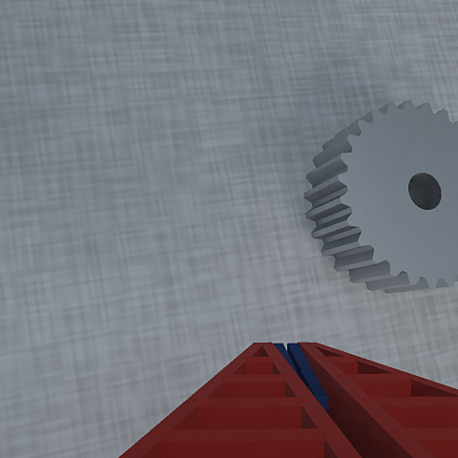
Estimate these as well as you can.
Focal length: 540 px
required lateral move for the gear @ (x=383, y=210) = right
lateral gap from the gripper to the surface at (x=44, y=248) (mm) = left 56
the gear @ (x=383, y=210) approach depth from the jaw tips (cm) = 2.6
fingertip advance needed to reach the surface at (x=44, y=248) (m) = 0.020
